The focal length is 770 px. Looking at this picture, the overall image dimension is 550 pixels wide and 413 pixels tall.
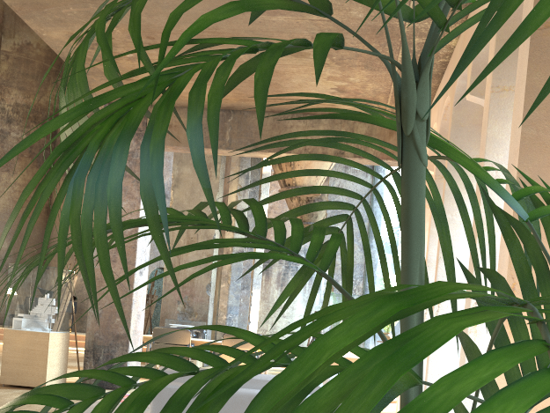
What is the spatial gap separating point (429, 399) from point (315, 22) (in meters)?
7.43

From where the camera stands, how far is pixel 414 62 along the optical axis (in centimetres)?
74

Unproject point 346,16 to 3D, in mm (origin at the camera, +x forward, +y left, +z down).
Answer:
(7351, -632, -1656)

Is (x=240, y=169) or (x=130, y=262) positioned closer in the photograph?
(x=130, y=262)

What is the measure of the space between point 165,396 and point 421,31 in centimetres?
438

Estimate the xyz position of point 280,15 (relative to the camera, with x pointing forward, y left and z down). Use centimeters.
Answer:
(746, -4, -169)

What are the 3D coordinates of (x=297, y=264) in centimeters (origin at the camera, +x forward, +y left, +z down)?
(2374, -67, 177)

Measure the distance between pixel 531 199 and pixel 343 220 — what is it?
43 centimetres

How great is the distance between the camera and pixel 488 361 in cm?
35

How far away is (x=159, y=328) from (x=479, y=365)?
1229 cm

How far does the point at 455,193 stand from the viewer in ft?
3.45

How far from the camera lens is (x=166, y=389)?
483 centimetres

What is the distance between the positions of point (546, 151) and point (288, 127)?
643 cm

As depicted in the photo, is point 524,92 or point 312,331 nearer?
point 312,331

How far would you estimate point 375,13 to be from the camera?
724cm

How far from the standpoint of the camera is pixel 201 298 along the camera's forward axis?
56.7 ft

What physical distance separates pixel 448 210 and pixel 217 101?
22.8 feet

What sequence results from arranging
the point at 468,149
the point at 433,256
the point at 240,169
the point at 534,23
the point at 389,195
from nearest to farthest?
the point at 534,23, the point at 468,149, the point at 433,256, the point at 240,169, the point at 389,195

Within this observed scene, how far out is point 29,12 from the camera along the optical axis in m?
7.90

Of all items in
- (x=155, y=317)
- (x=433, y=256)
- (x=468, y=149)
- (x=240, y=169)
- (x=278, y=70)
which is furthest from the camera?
(x=155, y=317)

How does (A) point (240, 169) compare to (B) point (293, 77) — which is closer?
(B) point (293, 77)

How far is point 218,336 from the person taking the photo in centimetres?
1637

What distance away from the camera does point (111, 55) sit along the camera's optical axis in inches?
28.2
